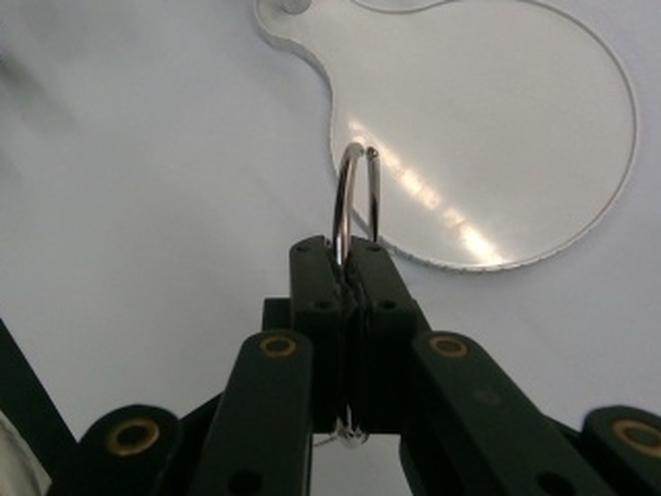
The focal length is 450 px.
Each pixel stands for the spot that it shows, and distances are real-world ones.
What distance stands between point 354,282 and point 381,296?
13mm

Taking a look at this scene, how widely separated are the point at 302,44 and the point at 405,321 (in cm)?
26.0

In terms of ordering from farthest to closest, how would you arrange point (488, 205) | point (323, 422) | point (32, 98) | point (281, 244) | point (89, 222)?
point (32, 98), point (89, 222), point (281, 244), point (488, 205), point (323, 422)

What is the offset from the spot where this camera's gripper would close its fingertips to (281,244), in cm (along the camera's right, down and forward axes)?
(-3.2, -0.8, 17.7)

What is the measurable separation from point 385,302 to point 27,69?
0.390m

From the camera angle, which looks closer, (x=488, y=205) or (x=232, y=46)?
(x=488, y=205)

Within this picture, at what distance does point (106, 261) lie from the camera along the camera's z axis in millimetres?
307

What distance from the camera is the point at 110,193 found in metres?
0.313

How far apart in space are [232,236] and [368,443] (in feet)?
0.503

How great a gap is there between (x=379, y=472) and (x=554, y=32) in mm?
277

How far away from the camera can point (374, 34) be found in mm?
286

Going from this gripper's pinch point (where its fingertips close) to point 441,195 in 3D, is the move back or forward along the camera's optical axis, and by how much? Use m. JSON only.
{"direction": "forward", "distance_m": 0.153}

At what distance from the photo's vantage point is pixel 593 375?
0.833 ft

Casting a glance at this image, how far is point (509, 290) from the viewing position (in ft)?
0.872

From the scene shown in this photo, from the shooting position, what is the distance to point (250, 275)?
29.0 cm

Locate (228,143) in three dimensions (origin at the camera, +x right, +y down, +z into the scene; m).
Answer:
(-0.071, -0.072, 0.304)

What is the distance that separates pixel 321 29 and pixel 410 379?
10.70 inches

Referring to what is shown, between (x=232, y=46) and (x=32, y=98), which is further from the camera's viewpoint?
(x=32, y=98)

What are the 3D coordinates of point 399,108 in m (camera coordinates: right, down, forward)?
(0.042, -0.085, 0.277)

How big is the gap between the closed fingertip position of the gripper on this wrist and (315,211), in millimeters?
179

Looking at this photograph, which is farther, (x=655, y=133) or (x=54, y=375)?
(x=54, y=375)

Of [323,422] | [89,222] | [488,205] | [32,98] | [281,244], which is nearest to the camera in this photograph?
[323,422]

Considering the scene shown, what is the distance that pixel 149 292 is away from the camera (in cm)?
29.9

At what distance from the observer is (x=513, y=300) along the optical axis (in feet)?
0.868

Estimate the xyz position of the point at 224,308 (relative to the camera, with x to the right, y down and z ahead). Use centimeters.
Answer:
(-7.0, 4.0, 29.0)

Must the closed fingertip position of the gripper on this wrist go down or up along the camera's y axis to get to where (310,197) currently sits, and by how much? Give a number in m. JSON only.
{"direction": "up", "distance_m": 0.039}

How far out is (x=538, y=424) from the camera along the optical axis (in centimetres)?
5.7
